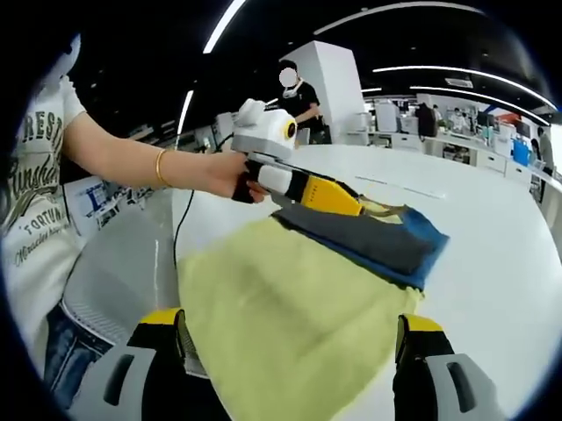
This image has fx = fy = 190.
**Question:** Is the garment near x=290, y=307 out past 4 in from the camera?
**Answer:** yes

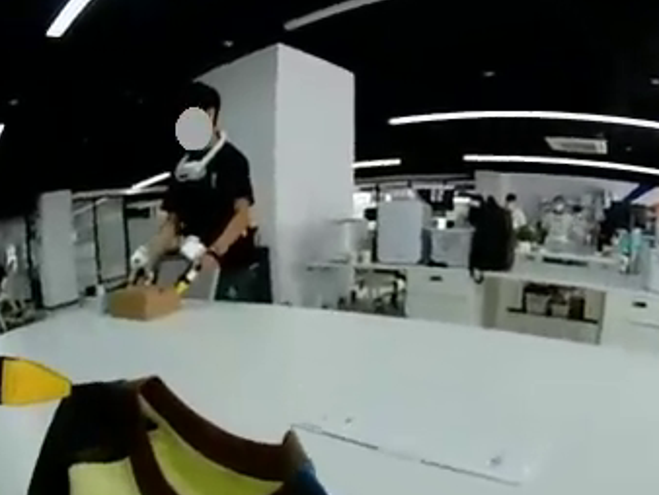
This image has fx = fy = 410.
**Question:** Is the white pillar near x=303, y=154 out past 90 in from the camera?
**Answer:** yes

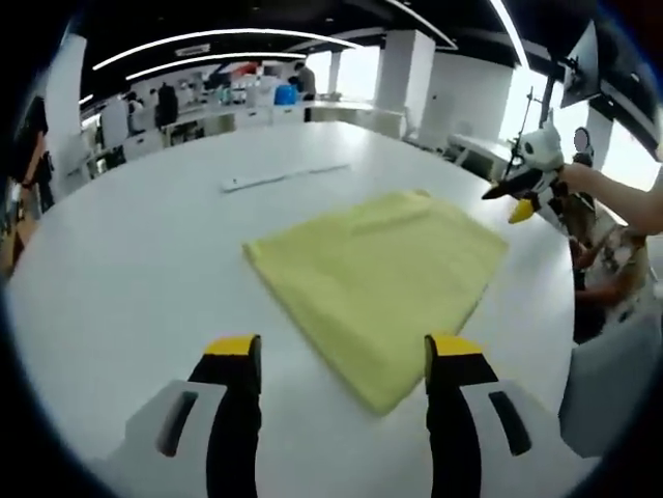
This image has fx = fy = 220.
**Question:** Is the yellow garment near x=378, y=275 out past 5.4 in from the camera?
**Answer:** yes

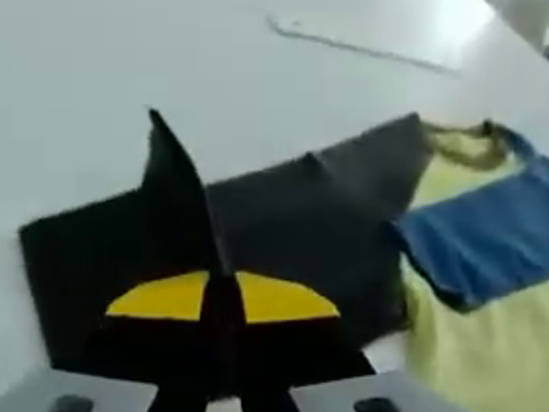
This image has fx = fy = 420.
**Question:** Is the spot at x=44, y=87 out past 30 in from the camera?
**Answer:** no

